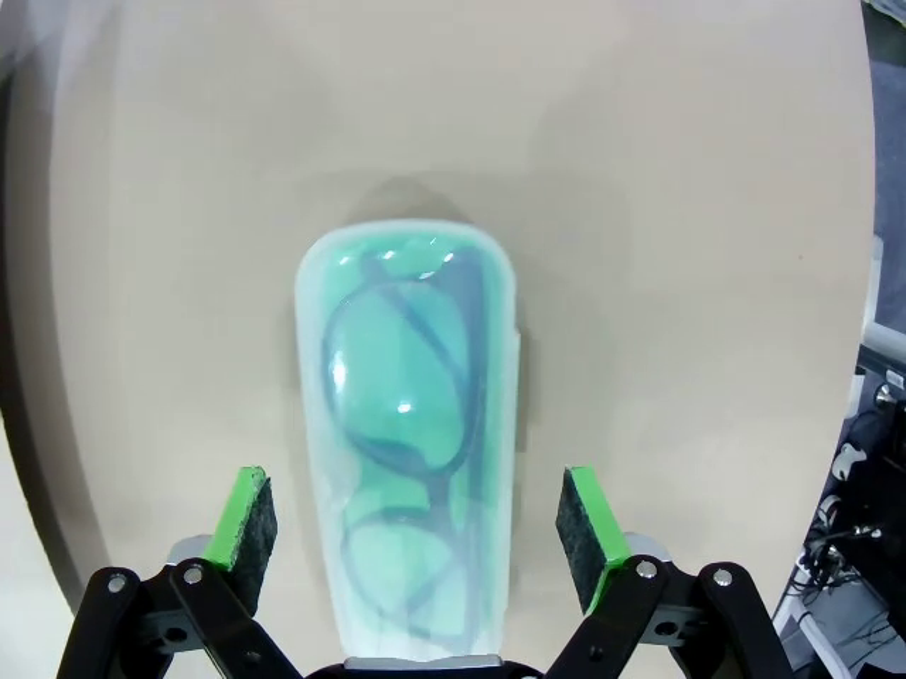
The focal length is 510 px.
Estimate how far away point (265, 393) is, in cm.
16.9
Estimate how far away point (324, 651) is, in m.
0.202
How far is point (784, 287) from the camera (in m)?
0.157
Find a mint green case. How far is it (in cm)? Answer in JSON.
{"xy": [404, 426], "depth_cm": 14.9}
